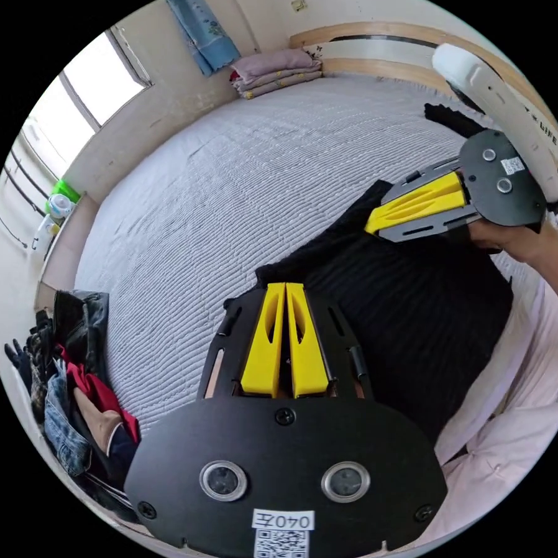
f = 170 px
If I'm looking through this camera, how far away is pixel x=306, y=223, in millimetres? approx. 225 millimeters
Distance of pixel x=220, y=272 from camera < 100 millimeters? nope
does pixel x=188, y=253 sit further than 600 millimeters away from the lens nope
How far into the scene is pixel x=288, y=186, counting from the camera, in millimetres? approx. 272 millimeters
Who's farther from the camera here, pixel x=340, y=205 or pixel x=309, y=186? pixel x=309, y=186
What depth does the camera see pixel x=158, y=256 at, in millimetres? approx. 308 millimeters
